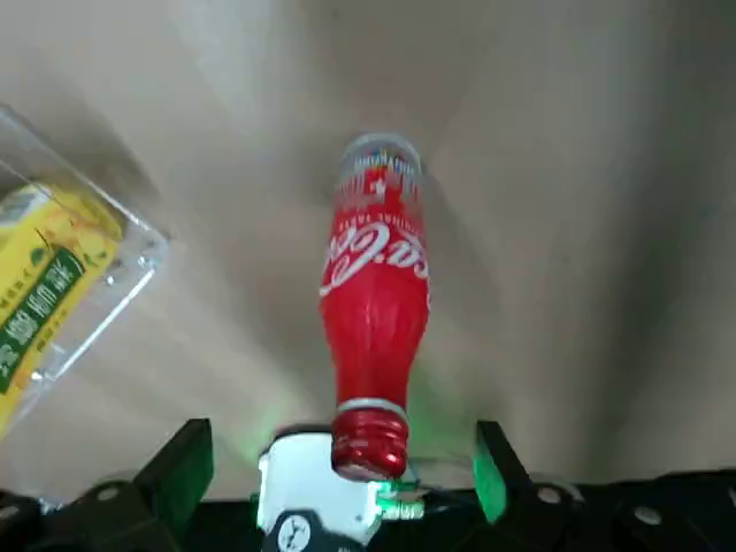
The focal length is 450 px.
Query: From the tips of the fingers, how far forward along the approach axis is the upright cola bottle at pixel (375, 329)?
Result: About 2.9 cm along the axis.
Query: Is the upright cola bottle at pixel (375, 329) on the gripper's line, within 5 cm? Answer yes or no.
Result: yes
